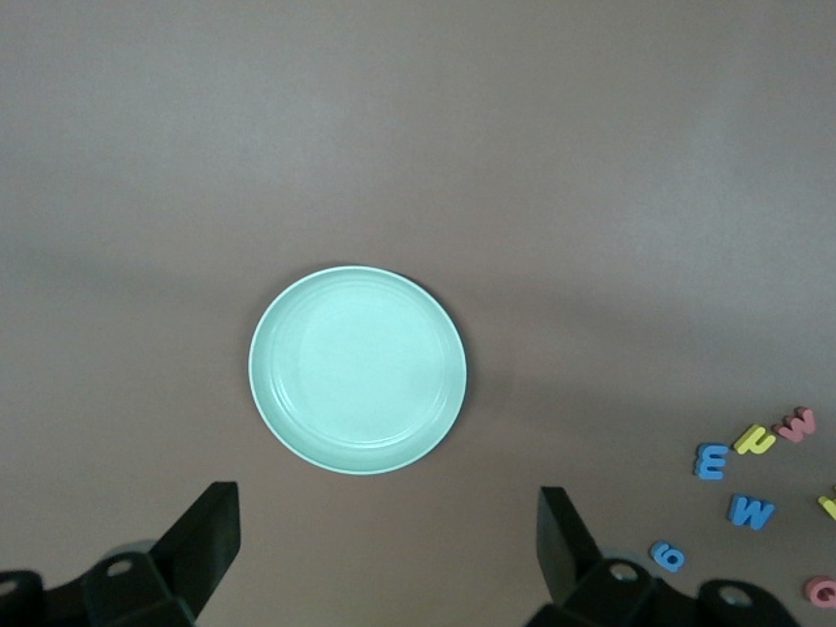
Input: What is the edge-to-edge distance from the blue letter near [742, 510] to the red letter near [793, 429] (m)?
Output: 0.07
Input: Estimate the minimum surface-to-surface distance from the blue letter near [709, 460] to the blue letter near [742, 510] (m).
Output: 0.03
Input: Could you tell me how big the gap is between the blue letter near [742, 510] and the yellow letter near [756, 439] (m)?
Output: 0.05
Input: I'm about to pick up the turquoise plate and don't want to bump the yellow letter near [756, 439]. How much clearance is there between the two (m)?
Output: 0.28
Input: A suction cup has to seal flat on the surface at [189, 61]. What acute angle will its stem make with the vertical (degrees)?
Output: 0
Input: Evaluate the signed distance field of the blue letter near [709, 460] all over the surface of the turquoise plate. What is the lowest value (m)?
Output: 0.24
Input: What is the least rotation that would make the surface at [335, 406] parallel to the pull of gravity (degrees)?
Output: 89
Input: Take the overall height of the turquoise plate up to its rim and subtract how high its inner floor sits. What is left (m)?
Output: 0.02
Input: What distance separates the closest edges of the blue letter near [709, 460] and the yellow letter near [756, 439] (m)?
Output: 0.01
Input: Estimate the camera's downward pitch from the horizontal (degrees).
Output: 78
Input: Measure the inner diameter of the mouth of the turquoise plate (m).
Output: 0.19
